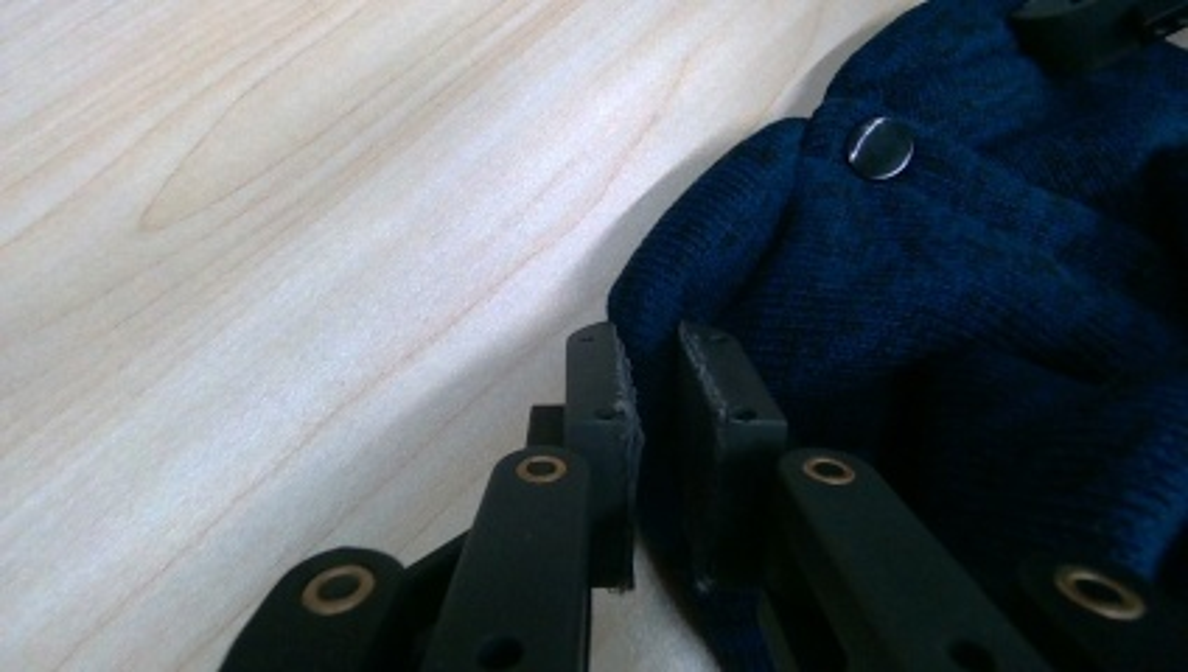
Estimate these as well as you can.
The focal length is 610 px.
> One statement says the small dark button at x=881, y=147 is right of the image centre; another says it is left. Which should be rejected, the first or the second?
the second
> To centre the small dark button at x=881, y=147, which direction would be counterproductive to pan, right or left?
left
